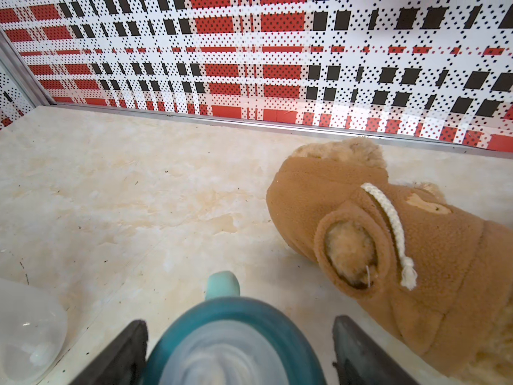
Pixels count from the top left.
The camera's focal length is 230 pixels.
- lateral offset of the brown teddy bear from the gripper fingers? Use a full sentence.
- The lateral offset of the brown teddy bear from the gripper fingertips is 12.9 cm right.
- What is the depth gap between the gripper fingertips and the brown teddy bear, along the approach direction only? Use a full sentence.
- The approach depth from the fingertips to the brown teddy bear is about 3.4 cm.
